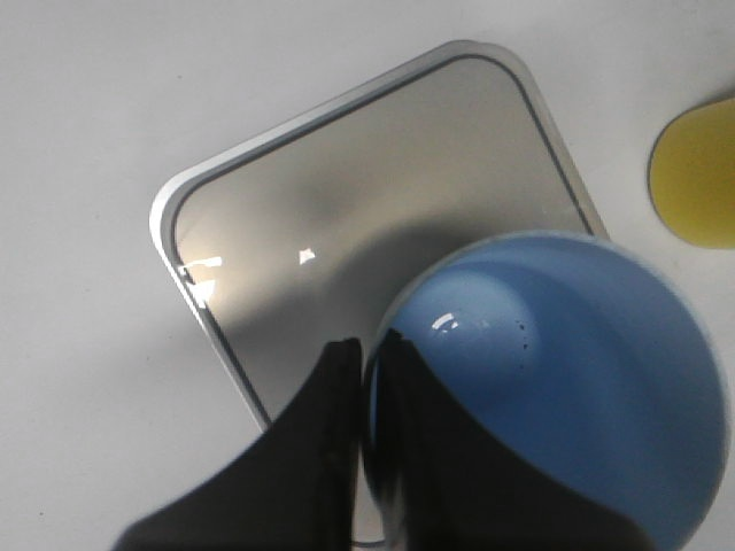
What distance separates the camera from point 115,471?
20.6cm

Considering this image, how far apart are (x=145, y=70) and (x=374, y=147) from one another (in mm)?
91

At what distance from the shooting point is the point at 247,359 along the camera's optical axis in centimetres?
18.2

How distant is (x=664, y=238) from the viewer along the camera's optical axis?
0.24 m

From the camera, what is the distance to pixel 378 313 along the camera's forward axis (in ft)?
0.62

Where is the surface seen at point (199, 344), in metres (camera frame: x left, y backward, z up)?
(0.063, -0.211, -0.036)

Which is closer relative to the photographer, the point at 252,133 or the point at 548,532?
the point at 548,532

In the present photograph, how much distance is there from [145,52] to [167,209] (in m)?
0.06

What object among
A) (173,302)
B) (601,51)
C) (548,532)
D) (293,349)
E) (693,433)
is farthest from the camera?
(601,51)

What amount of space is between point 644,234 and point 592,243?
0.11 m

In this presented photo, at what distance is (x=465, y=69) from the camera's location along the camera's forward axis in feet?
0.64

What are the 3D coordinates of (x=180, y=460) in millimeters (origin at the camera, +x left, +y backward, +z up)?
(70, -211, -78)

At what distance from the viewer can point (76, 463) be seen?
0.669 ft

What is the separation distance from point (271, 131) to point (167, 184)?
4.7 centimetres

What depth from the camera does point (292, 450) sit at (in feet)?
0.25

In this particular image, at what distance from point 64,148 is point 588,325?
187 millimetres

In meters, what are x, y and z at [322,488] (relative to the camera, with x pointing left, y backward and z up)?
(0.005, -0.067, -0.028)

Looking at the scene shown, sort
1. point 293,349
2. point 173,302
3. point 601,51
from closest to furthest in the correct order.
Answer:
point 293,349
point 173,302
point 601,51

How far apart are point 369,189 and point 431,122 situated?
0.03 metres

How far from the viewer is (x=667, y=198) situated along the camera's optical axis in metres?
0.23

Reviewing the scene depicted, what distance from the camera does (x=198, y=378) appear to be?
21.1 cm

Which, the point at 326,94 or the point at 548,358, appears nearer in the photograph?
the point at 548,358

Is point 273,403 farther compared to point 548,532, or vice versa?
point 273,403
